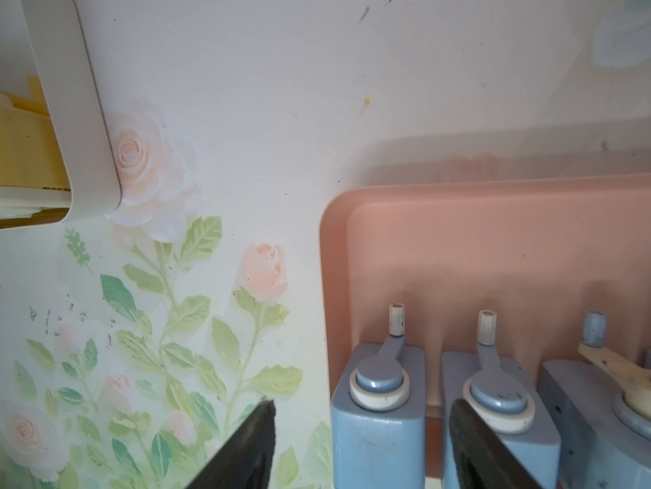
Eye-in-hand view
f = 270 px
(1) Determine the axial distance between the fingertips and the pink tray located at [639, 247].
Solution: Approx. 9.6 cm.
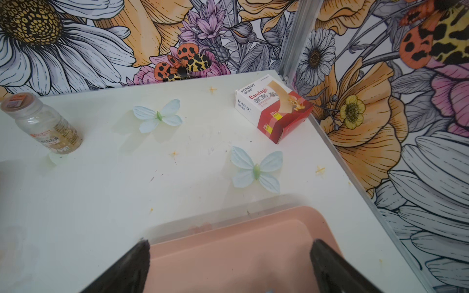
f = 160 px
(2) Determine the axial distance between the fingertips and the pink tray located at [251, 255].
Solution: Approx. 8.3 cm.
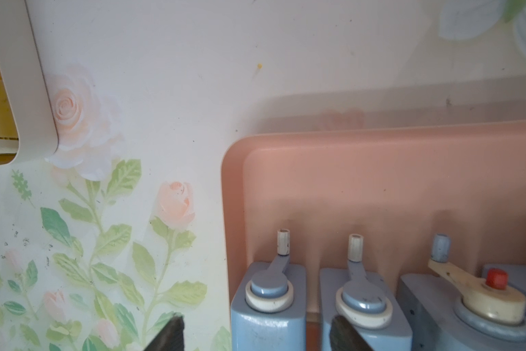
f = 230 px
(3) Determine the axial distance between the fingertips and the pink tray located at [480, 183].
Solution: Approx. 10.5 cm.
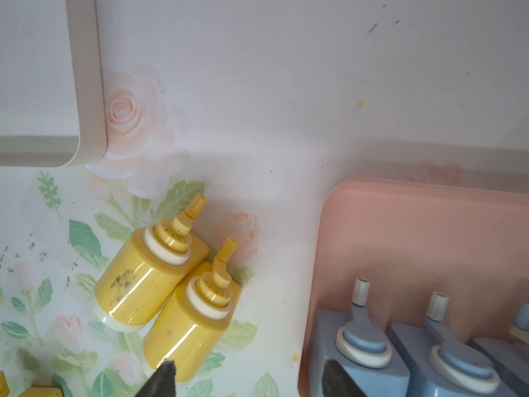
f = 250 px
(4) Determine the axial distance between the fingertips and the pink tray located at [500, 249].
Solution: Approx. 11.5 cm.
